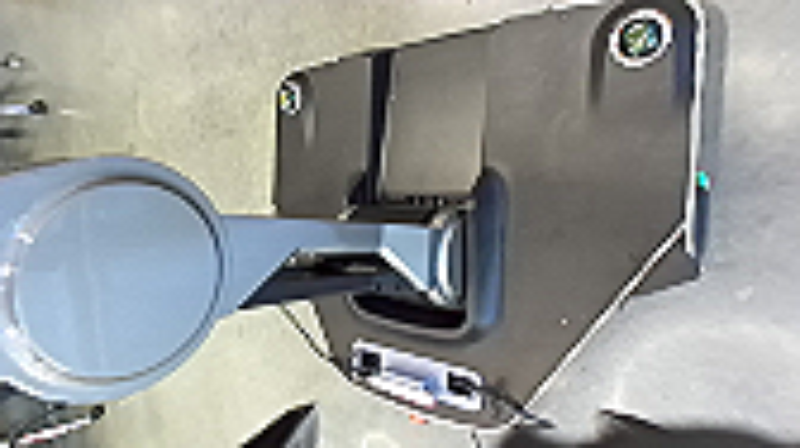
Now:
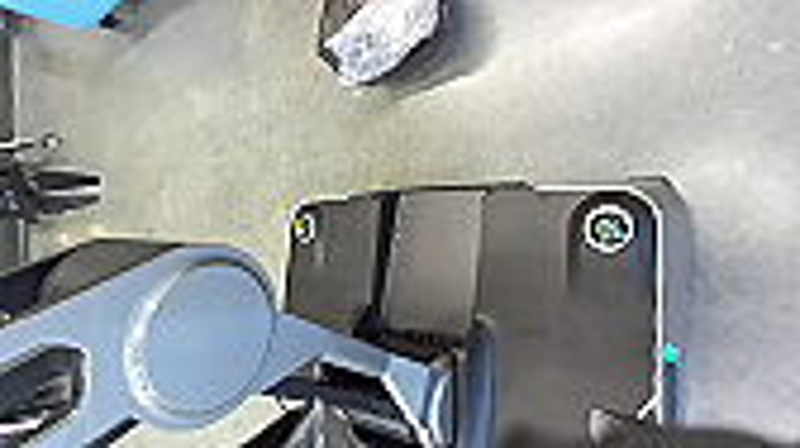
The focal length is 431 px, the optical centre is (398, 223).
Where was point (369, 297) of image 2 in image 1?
[364, 164]
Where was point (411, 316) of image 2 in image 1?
[413, 181]
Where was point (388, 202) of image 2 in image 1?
[382, 57]
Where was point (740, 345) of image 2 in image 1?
[767, 191]
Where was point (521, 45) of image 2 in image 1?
out of view
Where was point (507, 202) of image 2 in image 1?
[519, 32]
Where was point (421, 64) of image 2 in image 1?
out of view
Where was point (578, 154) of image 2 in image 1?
out of view
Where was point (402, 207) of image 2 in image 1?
[397, 65]
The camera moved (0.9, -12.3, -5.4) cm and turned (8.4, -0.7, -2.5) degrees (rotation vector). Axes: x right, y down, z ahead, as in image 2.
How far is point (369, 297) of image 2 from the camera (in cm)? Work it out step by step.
In image 1: (364, 164)
Lens distortion: small
Without the rotation = (364, 164) rotated by (-8.4, 0.7, 2.5) degrees = (371, 226)
Parallax in y = 226 - 297 = -71 px
Pixels from centre = 226 - 223 = 3 px
Depth = (focal length × move down - pixels from centre × move ahead) / parallax = (431 × (-12.3) - 3 × (-5.4)) / (-71) = (-5301.3 - (-16.2)) / (-71) = -5285.1 / (-71) = 74.4 cm
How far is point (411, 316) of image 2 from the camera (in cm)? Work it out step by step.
In image 1: (413, 181)
Lens distortion: small
Without the rotation = (413, 181) rotated by (-8.4, 0.7, 2.5) degrees = (419, 245)
Parallax in y = 245 - 316 = -71 px
Pixels from centre = 245 - 223 = 22 px
Depth = (focal length × move down - pixels from centre × move ahead) / parallax = (431 × (-12.3) - 22 × (-5.4)) / (-71) = (-5301.3 - (-118.8)) / (-71) = -5182.5 / (-71) = 73.0 cm
